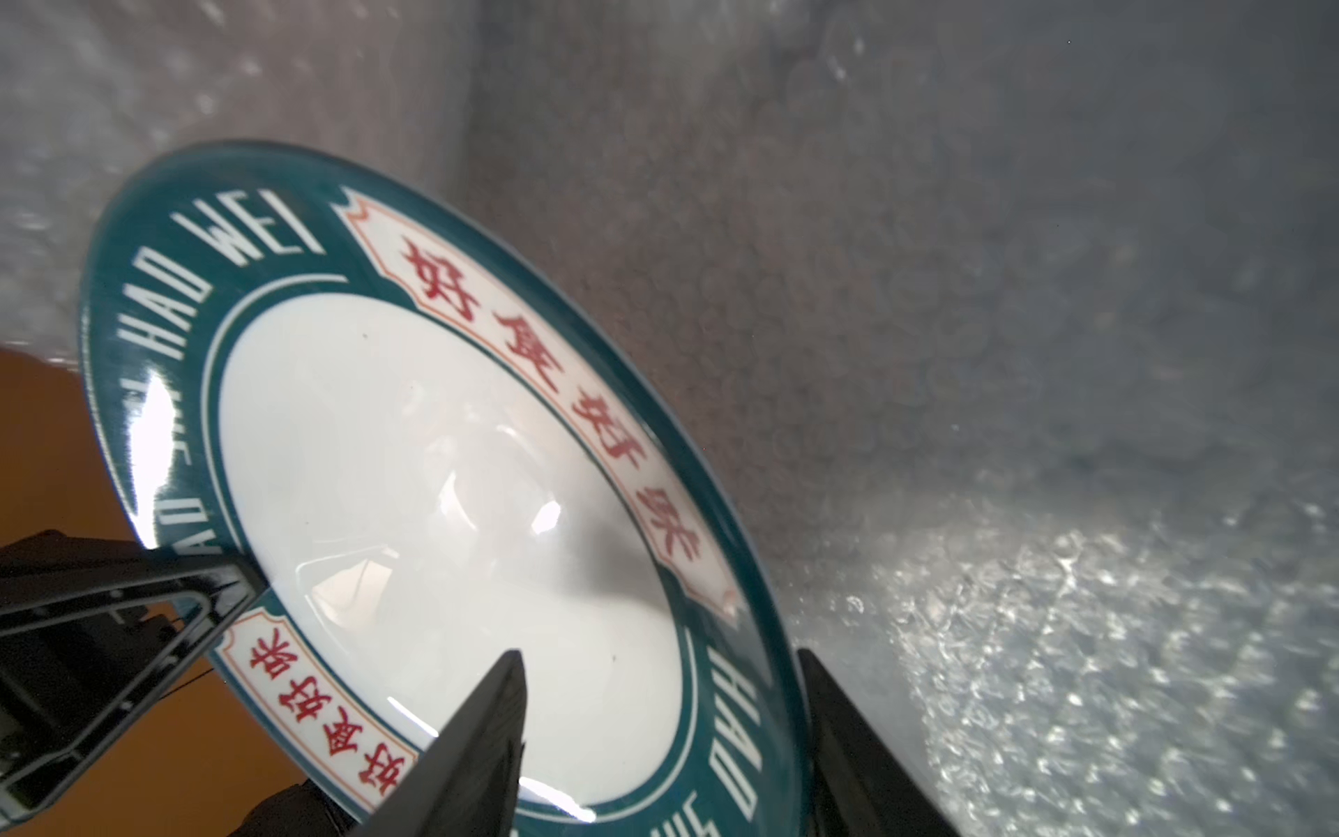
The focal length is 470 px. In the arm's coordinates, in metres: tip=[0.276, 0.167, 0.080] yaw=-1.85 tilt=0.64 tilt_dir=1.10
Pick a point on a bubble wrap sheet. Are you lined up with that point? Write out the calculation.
Bubble wrap sheet: at (950, 248)
Spot straight below the gripper: (688, 645)
Offset right in the picture ≈ 0.029 m
Offset up in the picture ≈ 0.077 m
Picture right, in the arm's axes = (cos(yaw), sin(yaw)) = (cos(-1.85), sin(-1.85)) = (-0.276, -0.961)
Picture up, in the arm's axes = (-sin(yaw), cos(yaw)) = (0.961, -0.276)
Move = offset right × picture right + offset up × picture up = 0.029 × (-0.276, -0.961) + 0.077 × (0.961, -0.276) = (0.066, -0.049) m
Goal = tip + move = (0.276, 0.167) + (0.066, -0.049) = (0.342, 0.118) m
Distance to move = √(0.066² + (-0.049)²) = 0.082 m
Lined up (within 0.02 m)? 0.082 ≥ 0.02, so no
